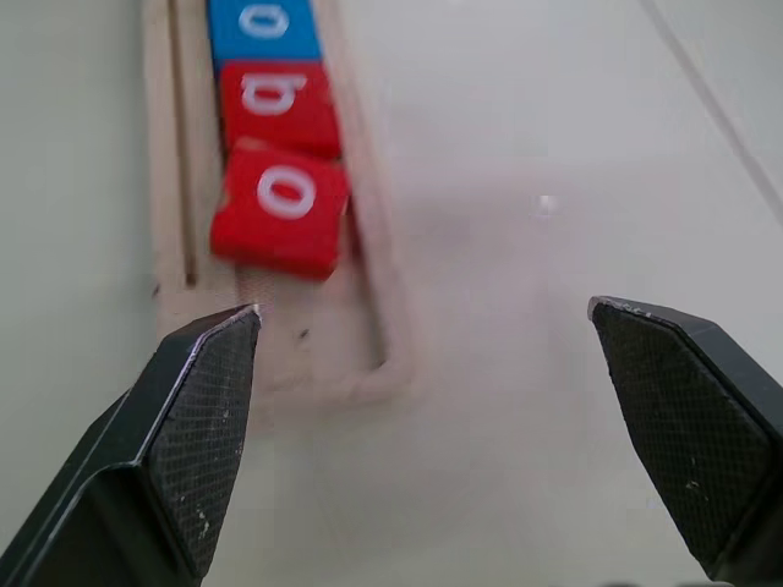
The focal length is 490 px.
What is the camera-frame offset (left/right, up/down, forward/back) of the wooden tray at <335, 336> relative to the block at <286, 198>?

right: 12 mm / down: 33 mm / back: 1 mm

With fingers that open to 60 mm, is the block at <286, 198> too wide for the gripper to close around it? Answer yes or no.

no

